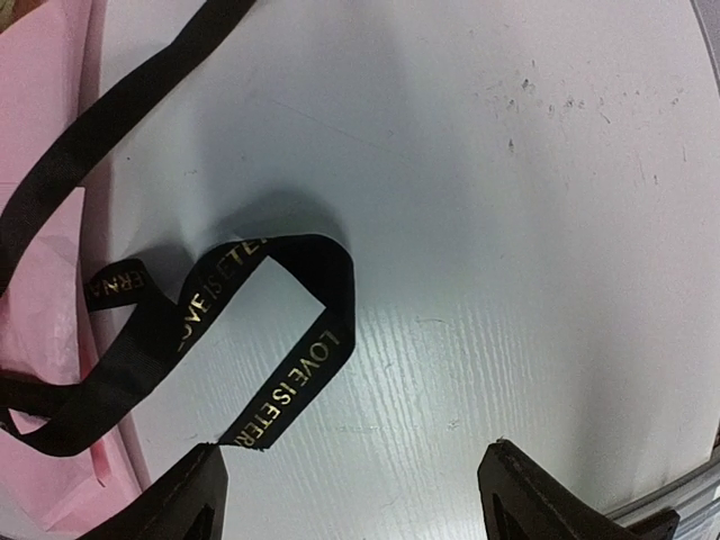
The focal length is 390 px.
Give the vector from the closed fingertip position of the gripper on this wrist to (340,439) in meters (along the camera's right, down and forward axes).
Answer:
(-0.009, 0.042, 0.107)

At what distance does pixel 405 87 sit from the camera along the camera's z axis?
6.60 inches

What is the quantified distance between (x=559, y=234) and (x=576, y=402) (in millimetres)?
101

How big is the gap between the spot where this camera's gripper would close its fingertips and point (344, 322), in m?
0.096

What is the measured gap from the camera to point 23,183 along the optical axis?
0.453ft

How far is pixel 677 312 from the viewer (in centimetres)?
18.1

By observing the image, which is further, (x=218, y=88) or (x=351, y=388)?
(x=351, y=388)

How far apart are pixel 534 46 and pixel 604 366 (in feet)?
0.592

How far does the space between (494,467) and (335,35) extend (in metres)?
0.188

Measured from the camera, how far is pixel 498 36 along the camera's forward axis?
0.160 m

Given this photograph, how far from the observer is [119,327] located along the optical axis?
0.195m

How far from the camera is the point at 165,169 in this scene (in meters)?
0.178

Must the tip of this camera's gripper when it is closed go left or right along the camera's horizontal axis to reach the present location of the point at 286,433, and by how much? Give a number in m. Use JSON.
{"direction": "left", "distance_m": 0.039}

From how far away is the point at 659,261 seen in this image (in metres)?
0.176

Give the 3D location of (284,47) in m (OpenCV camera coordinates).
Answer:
(-0.033, -0.108, 0.166)

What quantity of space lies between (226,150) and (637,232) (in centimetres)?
22.2

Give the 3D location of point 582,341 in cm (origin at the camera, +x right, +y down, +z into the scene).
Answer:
(12.7, 3.9, 18.6)

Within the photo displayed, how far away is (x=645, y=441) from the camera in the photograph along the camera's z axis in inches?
7.81

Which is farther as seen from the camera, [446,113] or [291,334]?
[291,334]

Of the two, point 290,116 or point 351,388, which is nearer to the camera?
point 290,116

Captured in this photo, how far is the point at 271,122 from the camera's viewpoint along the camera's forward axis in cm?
17.3

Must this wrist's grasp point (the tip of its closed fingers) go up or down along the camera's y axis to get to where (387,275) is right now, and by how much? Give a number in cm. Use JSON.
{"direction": "up", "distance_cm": 4.9}

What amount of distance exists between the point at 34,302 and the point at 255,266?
11.7cm

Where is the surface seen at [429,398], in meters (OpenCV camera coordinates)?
(0.041, 0.068, 0.195)

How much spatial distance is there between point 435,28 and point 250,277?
6.05 inches
